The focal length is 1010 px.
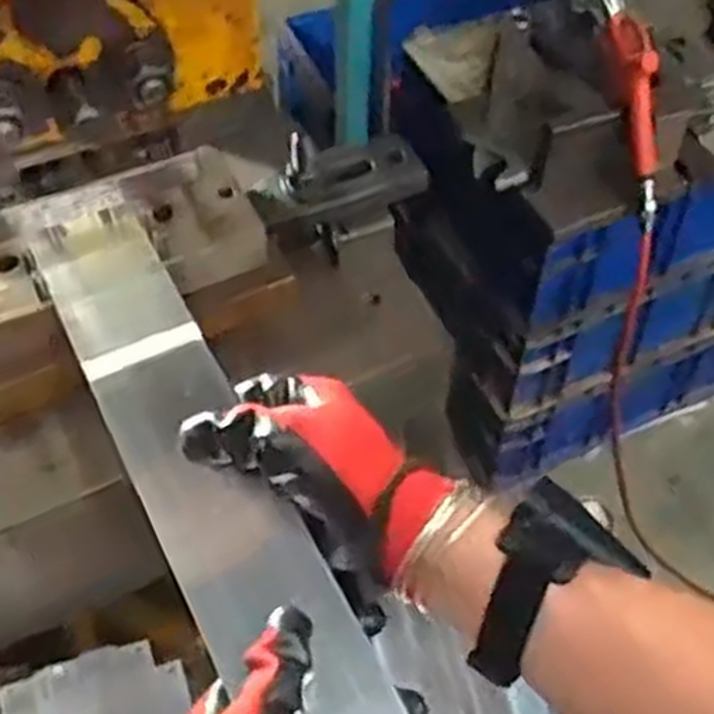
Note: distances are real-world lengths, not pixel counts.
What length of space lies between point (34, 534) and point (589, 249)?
65.5 cm

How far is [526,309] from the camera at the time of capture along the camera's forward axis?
1.085 m

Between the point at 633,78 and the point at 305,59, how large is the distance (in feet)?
2.169

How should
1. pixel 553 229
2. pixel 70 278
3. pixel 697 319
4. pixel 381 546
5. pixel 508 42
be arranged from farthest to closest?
pixel 697 319
pixel 508 42
pixel 553 229
pixel 70 278
pixel 381 546

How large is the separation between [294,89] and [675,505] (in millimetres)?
823

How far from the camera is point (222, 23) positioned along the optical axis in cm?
43.1

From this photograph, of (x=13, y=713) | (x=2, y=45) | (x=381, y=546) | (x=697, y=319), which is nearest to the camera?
(x=2, y=45)

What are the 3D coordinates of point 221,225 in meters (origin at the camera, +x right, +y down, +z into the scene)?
(-0.083, -0.082, 0.630)

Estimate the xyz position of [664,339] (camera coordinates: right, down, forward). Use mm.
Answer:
(400, -23, 1284)

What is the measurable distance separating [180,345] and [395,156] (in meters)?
0.209

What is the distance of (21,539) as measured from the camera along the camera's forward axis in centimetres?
57.8

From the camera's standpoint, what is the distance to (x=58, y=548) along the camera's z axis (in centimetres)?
58.8

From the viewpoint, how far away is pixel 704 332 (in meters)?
1.322

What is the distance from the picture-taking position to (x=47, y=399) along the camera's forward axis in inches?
22.64

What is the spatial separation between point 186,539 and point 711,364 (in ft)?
3.567

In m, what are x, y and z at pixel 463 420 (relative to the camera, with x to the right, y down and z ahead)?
(0.136, 0.080, 1.278)

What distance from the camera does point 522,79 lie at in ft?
3.549

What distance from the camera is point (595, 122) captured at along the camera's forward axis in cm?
88.2

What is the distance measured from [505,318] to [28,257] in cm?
64.9

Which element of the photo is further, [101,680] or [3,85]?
[101,680]

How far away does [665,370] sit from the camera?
1347 millimetres

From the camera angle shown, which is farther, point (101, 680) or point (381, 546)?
point (101, 680)

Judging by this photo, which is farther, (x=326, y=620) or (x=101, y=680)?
(x=101, y=680)
